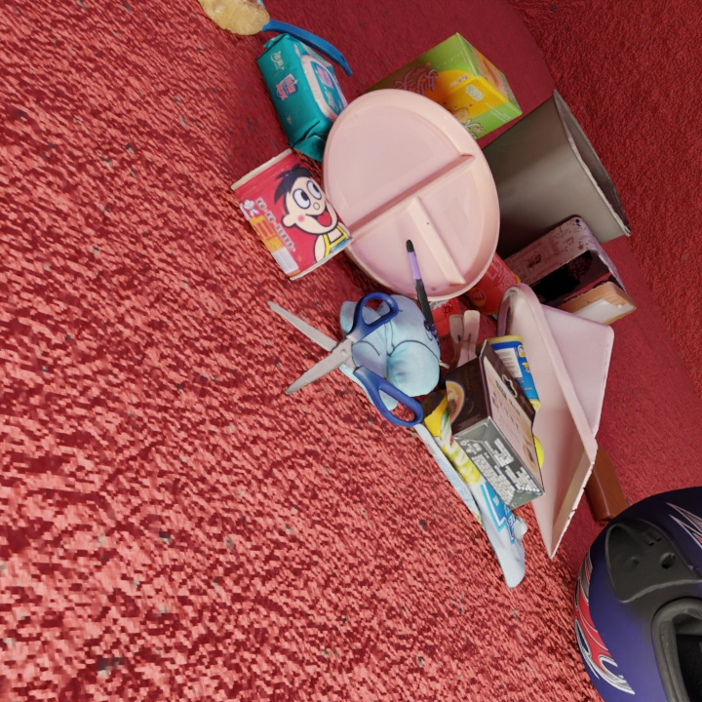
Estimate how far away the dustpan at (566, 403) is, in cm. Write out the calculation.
Opposite edges: (506, 291), (556, 553)
Physical span across the view ≈ 30.3 cm
Span in the image = sqrt((556 - 506)^2 + (553 - 291)^2) = 267 px
Focal length ≈ 890 px
Distance = focal length * physical span / span in the image = 890 * 30.3 / 267 = 101.0 cm
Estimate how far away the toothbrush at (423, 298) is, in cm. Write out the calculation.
Opposite edges: (407, 241), (437, 344)
Physical span across the view ≈ 11.0 cm
Span in the image = sqrt((437 - 407)^2 + (344 - 241)^2) = 107 px
Distance = focal length * physical span / span in the image = 890 * 11.0 / 107 = 91.5 cm
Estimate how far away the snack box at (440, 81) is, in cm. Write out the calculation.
Opposite edges: (368, 92), (460, 35)
Physical span across the view ≈ 15.1 cm
Span in the image = sqrt((460 - 368)^2 + (92 - 35)^2) = 108 px
Distance = focal length * physical span / span in the image = 890 * 15.1 / 108 = 124.4 cm
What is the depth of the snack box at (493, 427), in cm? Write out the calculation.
Opposite edges: (455, 367), (540, 496)
Physical span across the view ≈ 15.2 cm
Span in the image = sqrt((540 - 455)^2 + (496 - 367)^2) = 154 px
Distance = focal length * physical span / span in the image = 890 * 15.2 / 154 = 87.8 cm
